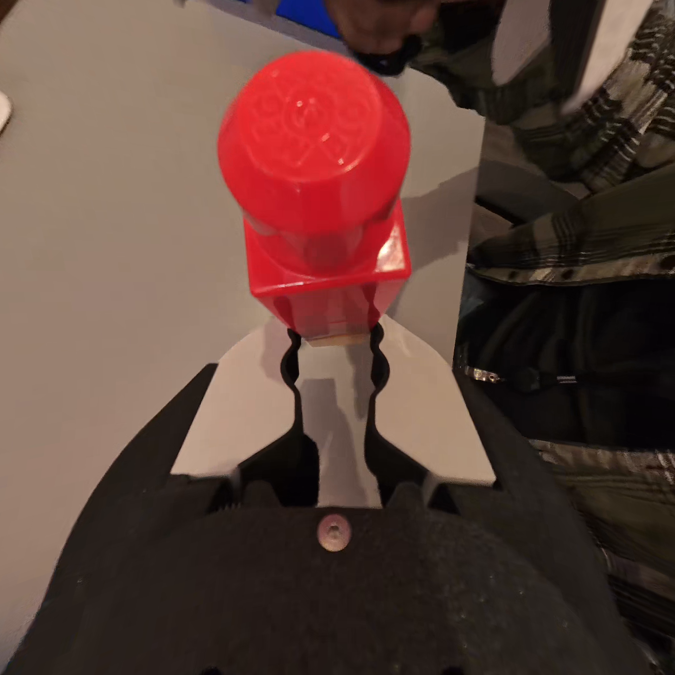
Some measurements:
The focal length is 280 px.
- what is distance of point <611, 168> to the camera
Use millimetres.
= 282
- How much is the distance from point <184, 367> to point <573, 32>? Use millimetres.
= 304
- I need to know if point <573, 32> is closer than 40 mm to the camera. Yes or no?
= No.
